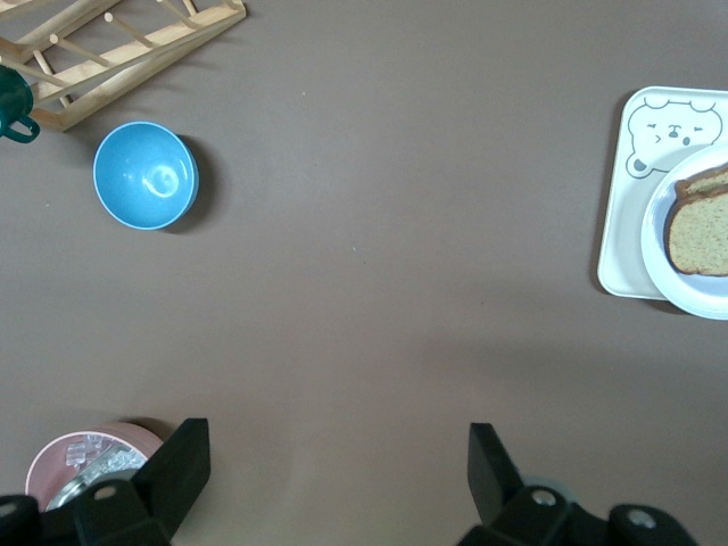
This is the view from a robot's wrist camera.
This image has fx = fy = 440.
I'd like the distance from the camera to the pink bowl at (x=80, y=455).
Answer: 618 mm
How far away from the viewer does the spot at pixel (x=287, y=403) sit?
Answer: 636 mm
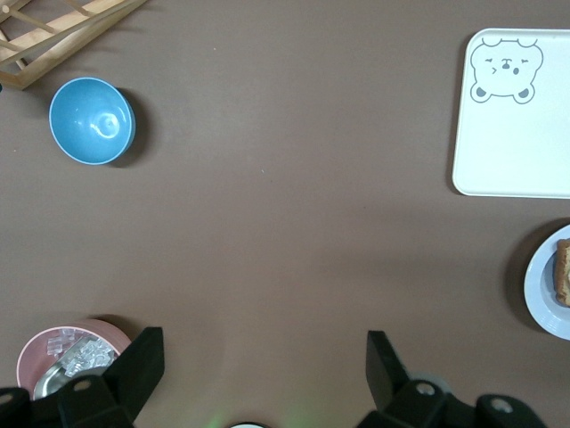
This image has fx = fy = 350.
I'd like the distance from the camera to the spot at pixel (x=428, y=122).
Answer: 578 mm
How far away from the viewer does the lavender plate at (x=542, y=286) sit?
Answer: 595 mm
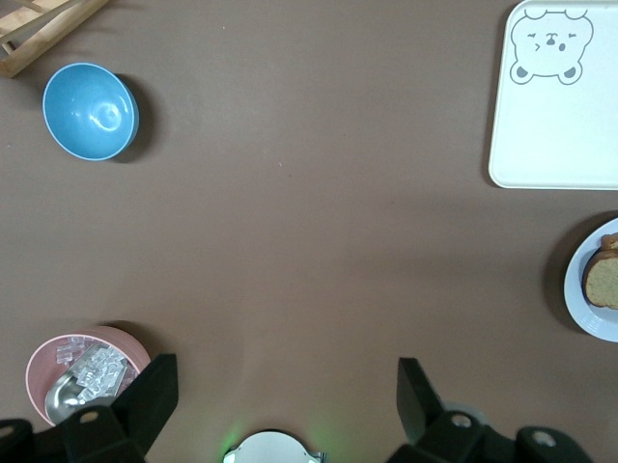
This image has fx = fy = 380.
I'd like the distance from the camera to the pink bowl at (x=86, y=371).
Answer: 623 mm
How far away from the viewer does the spot at pixel (x=271, y=363) sit?
Answer: 673 mm
